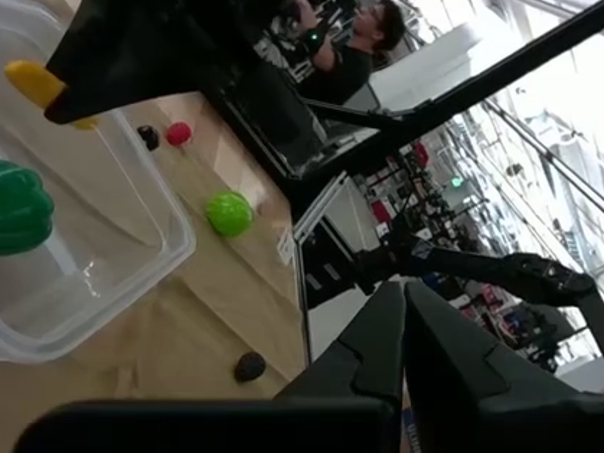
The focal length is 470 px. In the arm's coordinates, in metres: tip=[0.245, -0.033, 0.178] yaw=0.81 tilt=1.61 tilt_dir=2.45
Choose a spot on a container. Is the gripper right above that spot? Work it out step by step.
Container: at (13, 308)
Spot straight below the gripper: left of the image
Offset right in the image ≈ -0.049 m, after correcting for the viewing angle (in raw pixels, the point is right of the landing spot)
Offset up in the image ≈ 0.119 m
Image right, in the arm's axes = (cos(yaw), sin(yaw)) = (cos(0.81), sin(0.81)) = (0.689, 0.724)
Image up, in the arm's axes = (-sin(yaw), cos(yaw)) = (-0.724, 0.689)
Move = offset right × image right + offset up × image up = -0.049 × (0.689, 0.724) + 0.119 × (-0.724, 0.689) = (-0.120, 0.047) m
Goal = tip + move = (0.245, -0.033) + (-0.120, 0.047) = (0.125, 0.014) m
Length of the move = √((-0.120)² + 0.047²) = 0.129 m
Lined up (within 0.02 m)? 0.129 ≥ 0.02, so no
